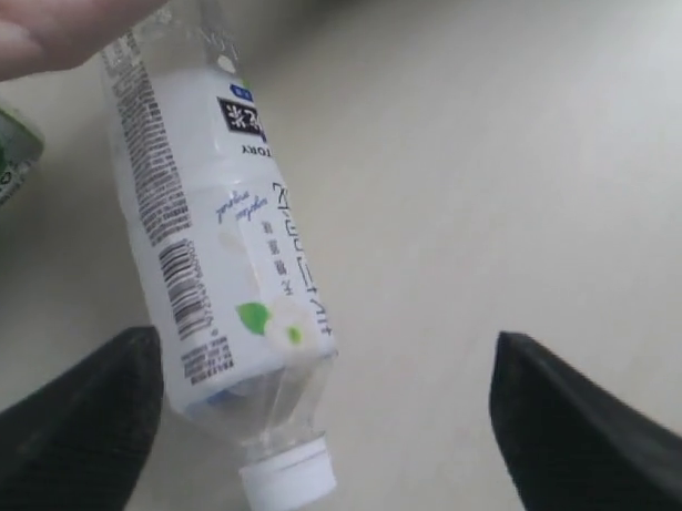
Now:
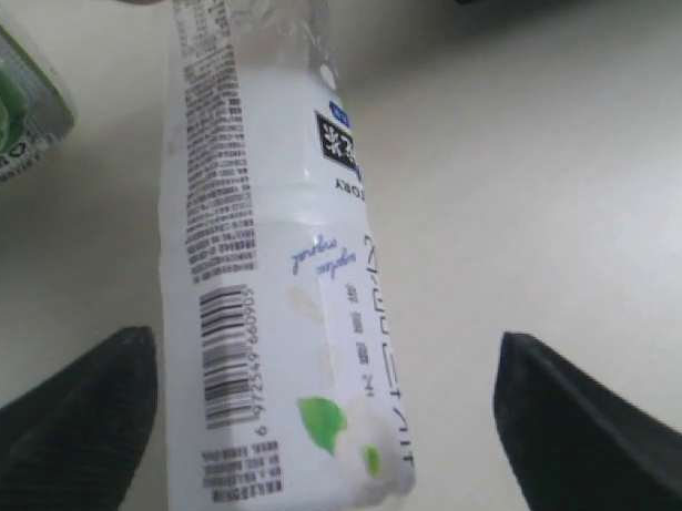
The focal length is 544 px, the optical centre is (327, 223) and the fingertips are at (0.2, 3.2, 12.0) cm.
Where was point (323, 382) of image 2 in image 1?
[252, 291]
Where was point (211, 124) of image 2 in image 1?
[140, 127]
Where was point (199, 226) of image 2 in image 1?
[147, 205]
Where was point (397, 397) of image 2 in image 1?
[313, 292]
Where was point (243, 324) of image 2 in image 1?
[190, 265]
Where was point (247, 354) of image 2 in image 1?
[196, 285]
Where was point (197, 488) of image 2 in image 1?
[182, 379]
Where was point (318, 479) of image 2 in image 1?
[257, 354]
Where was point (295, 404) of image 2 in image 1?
[234, 310]
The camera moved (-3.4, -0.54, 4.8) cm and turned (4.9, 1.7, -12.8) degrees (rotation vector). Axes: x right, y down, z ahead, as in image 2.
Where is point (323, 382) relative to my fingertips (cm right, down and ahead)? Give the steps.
Same point in image 1: (252, 291)
Lens distortion: small
Without the rotation = (252, 291) rotated by (-4.9, -1.7, 12.8) degrees = (216, 318)
Parallax in x = 216 - 323 = -107 px
Pixels from centre = 216 - 327 = -111 px
Depth = (focal length × move right - pixels from centre × move ahead) / parallax = (544 × (-3.4) - (-111) × 4.8) / (-107) = (-1849.6 - (-532.8)) / (-107) = -1316.8 / (-107) = 12.3 cm
Right of the camera = (x - centre x) × depth / focal length = (323 - 327) × 12.3 / 544 = -0.1 cm
Down from the camera = (y - centre y) × depth / focal length = (382 - 223) × 12.3 / 544 = 3.6 cm
From the fingertips = (right, down, depth) - fingertips = (-0.1, 3.6, 12.3) - (0.2, 3.2, 12.0) = (-0.3, 0.4, 0.3) cm
Between the fingers? yes
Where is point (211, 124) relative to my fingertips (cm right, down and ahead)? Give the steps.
Same point in image 1: (140, 127)
Lens distortion: small
Without the rotation = (140, 127) rotated by (-4.9, -1.7, 12.8) degrees = (146, 133)
Parallax in x = 146 - 211 = -65 px
Pixels from centre = 146 - 327 = -181 px
Depth = (focal length × move right - pixels from centre × move ahead) / parallax = (544 × (-3.4) - (-181) × 4.8) / (-65) = (-1849.6 - (-868.8)) / (-65) = -980.8 / (-65) = 15.1 cm
Right of the camera = (x - centre x) × depth / focal length = (211 - 327) × 15.1 / 544 = -3.2 cm
Down from the camera = (y - centre y) × depth / focal length = (124 - 223) × 15.1 / 544 = -2.7 cm
From the fingertips = (right, down, depth) - fingertips = (-3.2, -2.7, 15.1) - (0.2, 3.2, 12.0) = (-3.4, -5.9, 3.1) cm
Between the fingers? no
